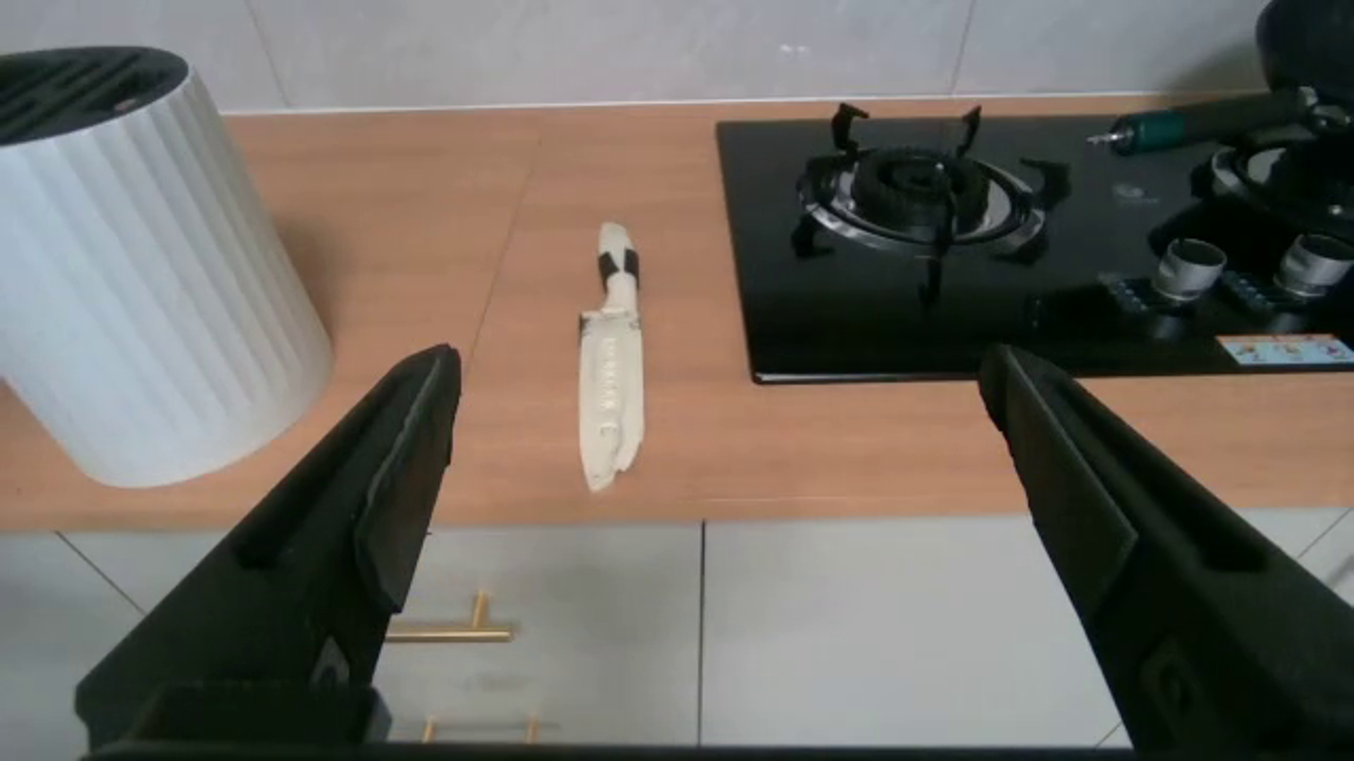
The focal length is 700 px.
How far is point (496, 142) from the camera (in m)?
0.735
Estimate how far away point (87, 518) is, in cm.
38.9
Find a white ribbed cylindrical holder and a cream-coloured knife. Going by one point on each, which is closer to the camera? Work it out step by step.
White ribbed cylindrical holder: at (138, 267), depth ≈ 31.7 cm
Cream-coloured knife: at (610, 385), depth ≈ 43.9 cm
Depths: 31.7 < 43.9
Closer: white ribbed cylindrical holder
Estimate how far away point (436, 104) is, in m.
0.828
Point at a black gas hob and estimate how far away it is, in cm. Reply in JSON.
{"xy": [1016, 212], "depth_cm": 60.9}
